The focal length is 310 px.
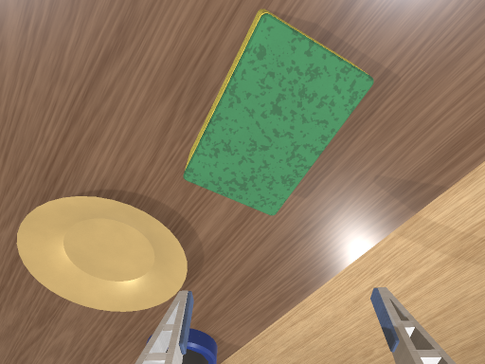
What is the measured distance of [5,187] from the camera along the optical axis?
25.5 cm

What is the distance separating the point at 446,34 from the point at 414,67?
0.081ft

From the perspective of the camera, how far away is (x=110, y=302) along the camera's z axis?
31.8 cm

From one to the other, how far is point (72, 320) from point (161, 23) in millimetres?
343

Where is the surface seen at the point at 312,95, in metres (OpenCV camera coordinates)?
(0.040, -0.050, 0.176)

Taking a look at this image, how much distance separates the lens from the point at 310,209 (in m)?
0.269

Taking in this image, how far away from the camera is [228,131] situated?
0.617 feet

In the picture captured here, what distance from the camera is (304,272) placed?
12.40 inches

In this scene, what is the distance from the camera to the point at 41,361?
0.409 meters

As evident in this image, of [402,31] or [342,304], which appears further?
[342,304]

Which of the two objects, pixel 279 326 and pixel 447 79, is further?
pixel 279 326

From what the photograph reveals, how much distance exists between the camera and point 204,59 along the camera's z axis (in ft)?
0.658

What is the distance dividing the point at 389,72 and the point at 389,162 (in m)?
0.072

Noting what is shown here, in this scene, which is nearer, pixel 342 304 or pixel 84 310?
pixel 84 310

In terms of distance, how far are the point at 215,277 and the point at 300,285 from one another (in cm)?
9.1

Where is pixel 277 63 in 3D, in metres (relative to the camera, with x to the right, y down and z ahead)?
(0.019, -0.065, 0.166)

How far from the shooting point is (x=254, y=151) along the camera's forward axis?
0.196m
